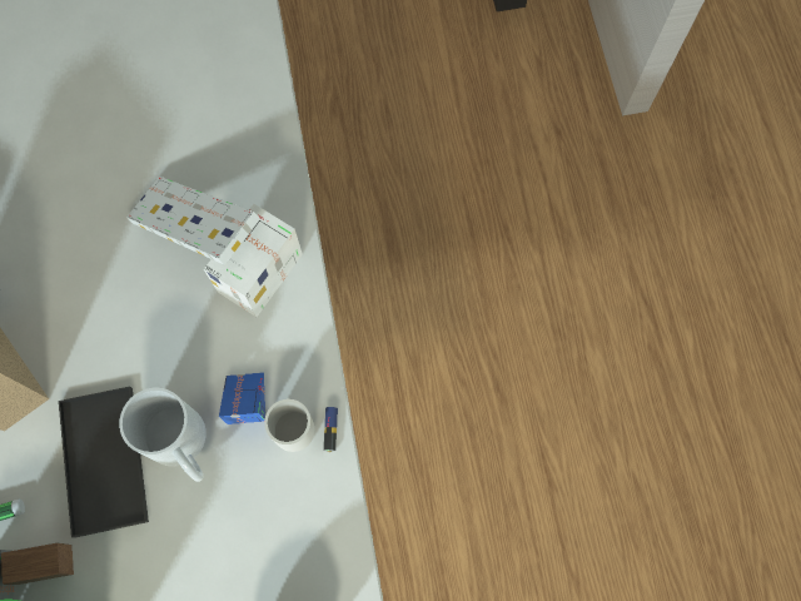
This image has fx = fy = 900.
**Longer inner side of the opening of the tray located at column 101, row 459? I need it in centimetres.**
15.4

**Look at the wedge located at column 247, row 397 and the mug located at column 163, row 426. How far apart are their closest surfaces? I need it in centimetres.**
2.6

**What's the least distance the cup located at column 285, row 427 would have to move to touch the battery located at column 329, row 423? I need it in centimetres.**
1.2

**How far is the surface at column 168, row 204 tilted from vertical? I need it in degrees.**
60

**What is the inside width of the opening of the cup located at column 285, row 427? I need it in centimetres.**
4.4

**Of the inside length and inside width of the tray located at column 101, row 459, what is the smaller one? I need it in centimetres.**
8.0

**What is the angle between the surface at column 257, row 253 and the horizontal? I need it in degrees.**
0

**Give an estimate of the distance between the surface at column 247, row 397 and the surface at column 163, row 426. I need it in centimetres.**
10.8

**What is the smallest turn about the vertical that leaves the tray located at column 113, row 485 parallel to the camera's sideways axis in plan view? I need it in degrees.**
78

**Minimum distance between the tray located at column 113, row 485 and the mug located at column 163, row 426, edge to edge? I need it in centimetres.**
0.6

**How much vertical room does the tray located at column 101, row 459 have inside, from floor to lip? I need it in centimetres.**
0.9

